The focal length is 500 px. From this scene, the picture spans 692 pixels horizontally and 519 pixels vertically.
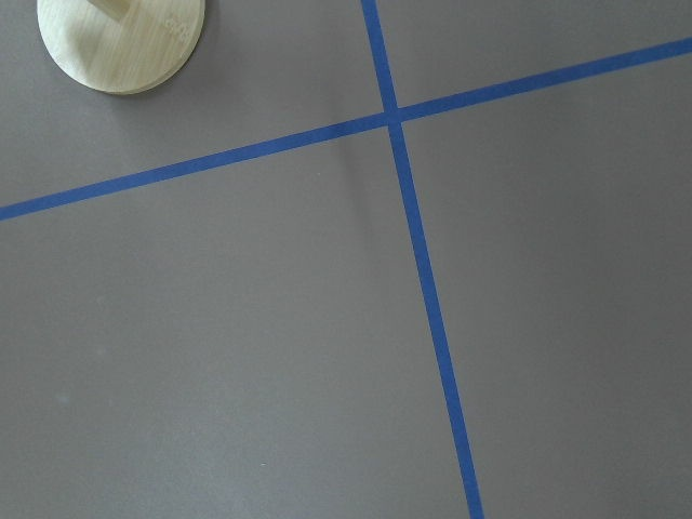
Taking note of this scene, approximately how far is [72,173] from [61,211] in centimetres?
3.1

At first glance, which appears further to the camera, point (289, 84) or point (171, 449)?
point (171, 449)

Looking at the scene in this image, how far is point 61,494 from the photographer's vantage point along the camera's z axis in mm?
410

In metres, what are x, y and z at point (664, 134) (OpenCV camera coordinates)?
(0.216, -0.087, 0.341)

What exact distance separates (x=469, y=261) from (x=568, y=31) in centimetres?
17.0

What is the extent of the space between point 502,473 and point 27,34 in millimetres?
490

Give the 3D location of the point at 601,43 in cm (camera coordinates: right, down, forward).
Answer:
(17.4, -14.9, 34.1)

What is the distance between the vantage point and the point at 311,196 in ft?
1.215

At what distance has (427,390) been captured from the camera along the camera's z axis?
0.371 meters

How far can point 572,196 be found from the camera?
35.0cm

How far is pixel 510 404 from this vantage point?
0.365 m

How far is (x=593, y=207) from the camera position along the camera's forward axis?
349mm

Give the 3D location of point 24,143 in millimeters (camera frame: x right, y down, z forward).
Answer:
(-252, -93, 392)

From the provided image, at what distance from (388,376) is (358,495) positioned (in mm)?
95

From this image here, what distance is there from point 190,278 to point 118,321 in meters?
0.069

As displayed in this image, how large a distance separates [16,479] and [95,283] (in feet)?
0.594

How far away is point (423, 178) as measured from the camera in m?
0.361

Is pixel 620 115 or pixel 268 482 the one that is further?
pixel 268 482

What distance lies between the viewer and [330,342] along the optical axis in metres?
0.377

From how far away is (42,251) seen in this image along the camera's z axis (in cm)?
39.7

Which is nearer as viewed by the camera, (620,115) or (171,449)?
(620,115)
